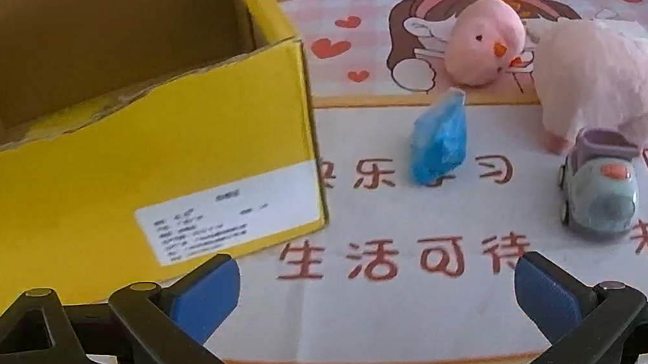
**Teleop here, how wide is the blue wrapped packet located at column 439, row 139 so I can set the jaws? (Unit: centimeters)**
About 3.3 cm

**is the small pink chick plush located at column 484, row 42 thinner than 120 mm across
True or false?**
True

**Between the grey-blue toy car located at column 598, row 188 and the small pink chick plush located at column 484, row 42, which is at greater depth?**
The small pink chick plush

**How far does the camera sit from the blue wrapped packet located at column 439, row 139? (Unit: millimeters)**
About 265 mm

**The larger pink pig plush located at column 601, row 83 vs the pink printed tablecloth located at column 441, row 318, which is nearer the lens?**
The pink printed tablecloth

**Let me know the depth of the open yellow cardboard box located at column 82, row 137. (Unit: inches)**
About 6.2 in

